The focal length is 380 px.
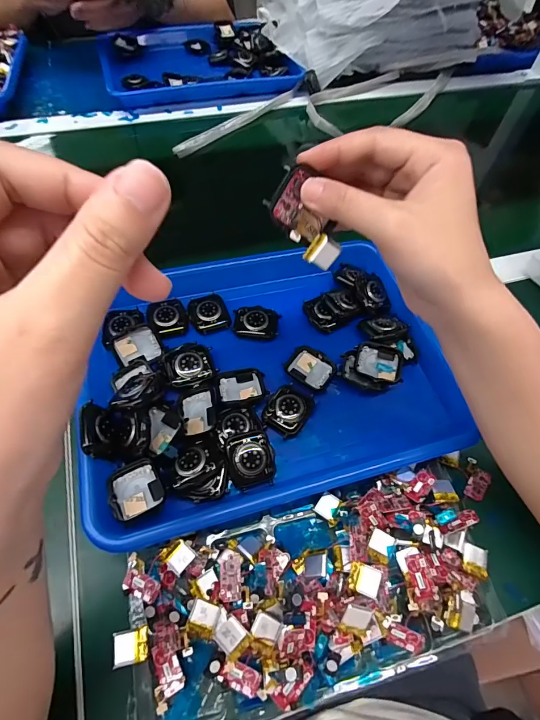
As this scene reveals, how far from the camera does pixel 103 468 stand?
0.29 m

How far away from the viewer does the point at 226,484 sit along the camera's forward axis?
300 mm

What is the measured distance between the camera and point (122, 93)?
603mm

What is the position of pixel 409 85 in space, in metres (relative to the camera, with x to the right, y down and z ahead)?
(0.242, -0.478, 0.669)

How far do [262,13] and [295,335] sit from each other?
75.2 cm

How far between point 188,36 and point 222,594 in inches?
35.55

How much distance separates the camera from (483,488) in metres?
0.33

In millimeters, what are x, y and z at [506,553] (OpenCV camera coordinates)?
(188, 154, 299)

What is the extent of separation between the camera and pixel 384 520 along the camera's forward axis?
29.8cm

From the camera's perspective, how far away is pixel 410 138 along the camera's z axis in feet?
0.66

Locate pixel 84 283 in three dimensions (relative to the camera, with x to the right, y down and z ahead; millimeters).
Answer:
(-46, -19, 97)

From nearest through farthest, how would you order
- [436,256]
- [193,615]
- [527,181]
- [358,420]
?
[436,256] → [193,615] → [358,420] → [527,181]

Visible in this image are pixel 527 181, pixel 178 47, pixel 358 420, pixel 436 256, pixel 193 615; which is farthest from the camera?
pixel 527 181

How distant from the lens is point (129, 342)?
1.150ft

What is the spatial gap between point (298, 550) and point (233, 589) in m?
0.06

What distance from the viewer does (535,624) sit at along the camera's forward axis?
60.4 centimetres

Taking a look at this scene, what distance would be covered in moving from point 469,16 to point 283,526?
2.928ft

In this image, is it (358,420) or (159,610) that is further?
(358,420)

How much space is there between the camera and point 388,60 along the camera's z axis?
2.275ft

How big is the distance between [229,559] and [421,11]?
86.0 cm

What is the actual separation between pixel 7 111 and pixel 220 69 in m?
0.35

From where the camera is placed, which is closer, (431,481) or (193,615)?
(193,615)

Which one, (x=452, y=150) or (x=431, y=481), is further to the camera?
(x=431, y=481)
